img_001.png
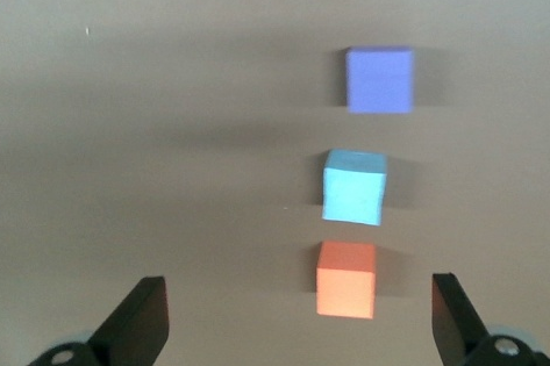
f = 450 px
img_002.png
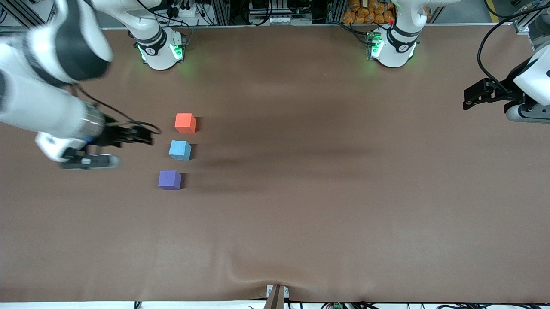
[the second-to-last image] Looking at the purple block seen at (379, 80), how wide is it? approx. 0.063 meters
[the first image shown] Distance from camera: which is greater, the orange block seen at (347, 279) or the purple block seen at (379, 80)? the orange block
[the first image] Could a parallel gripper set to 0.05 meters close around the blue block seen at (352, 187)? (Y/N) N
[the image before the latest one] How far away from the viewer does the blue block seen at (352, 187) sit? approx. 0.470 meters
